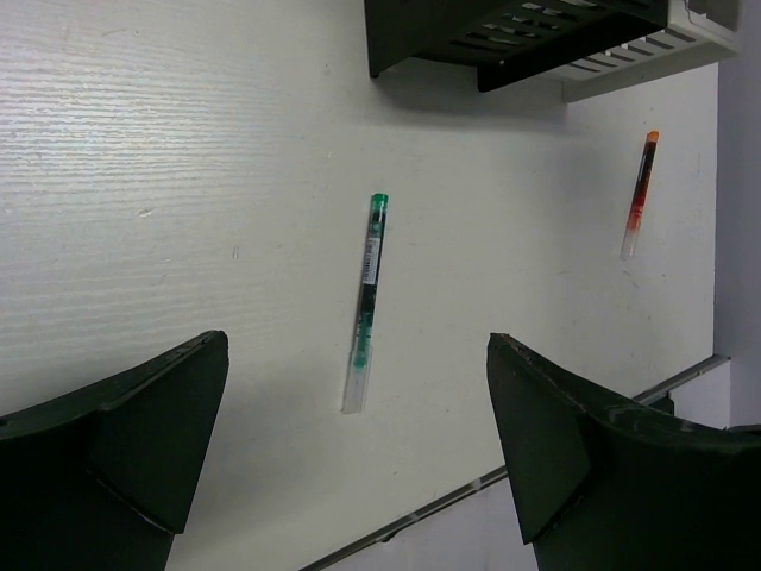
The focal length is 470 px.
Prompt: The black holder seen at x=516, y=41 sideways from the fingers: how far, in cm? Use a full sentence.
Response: Seen from the wrist camera, the black holder seen at x=516, y=41 is offset from the fingertips by 9.2 centimeters right.

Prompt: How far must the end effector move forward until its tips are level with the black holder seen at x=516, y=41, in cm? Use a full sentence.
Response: The along-axis distance from the fingertips to the black holder seen at x=516, y=41 works out to 21.3 centimeters.

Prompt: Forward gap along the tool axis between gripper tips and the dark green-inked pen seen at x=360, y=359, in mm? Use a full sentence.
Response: In the pointing direction, the distance still to close between the jaws and the dark green-inked pen seen at x=360, y=359 is 74 millimeters.

